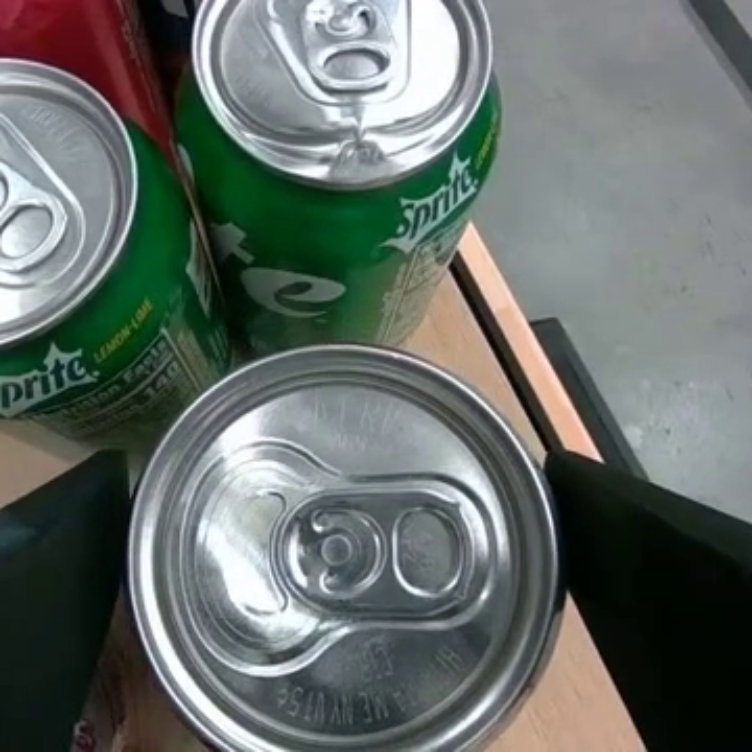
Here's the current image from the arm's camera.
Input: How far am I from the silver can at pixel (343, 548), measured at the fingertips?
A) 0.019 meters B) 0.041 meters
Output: A
